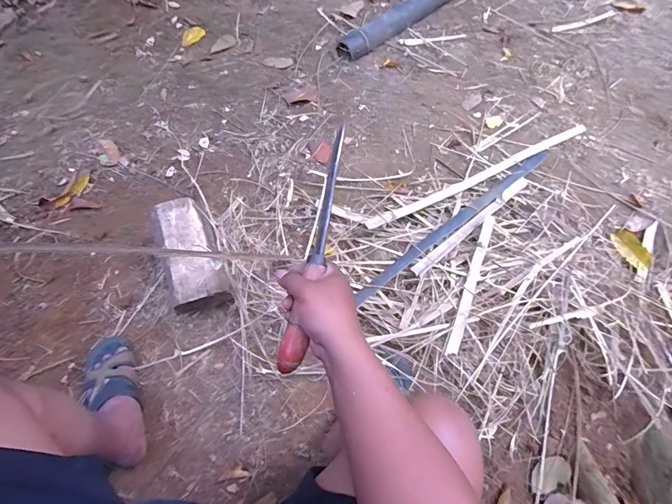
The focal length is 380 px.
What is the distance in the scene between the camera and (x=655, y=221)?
116.9cm

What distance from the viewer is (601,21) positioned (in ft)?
5.134

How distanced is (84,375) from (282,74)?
109.3 centimetres

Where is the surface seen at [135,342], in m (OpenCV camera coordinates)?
(-0.472, 0.212, 0.891)

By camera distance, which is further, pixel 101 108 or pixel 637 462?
pixel 101 108

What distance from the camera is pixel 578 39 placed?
149.9cm

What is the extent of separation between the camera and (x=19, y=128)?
1157 millimetres

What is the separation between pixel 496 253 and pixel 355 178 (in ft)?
1.487

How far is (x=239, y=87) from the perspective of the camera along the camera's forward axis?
1.296 meters

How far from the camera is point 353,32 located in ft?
4.619

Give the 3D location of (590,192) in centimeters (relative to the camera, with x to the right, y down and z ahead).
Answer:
(79.8, -18.6, 119.0)

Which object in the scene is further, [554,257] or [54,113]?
[54,113]

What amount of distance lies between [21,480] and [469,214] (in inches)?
40.49

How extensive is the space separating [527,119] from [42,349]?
1.530 meters

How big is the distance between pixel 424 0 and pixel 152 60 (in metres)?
1.063

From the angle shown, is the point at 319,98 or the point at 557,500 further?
the point at 319,98

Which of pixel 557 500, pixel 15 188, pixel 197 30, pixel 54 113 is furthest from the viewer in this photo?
pixel 197 30

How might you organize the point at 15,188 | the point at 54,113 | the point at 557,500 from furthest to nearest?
the point at 54,113 > the point at 15,188 > the point at 557,500

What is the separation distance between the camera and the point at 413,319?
3.069 ft

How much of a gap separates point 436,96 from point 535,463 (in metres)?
1.142

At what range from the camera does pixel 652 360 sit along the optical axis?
0.972 meters

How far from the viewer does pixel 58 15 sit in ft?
4.650

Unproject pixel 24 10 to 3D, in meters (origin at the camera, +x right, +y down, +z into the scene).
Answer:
(-1.210, -0.938, 1.470)
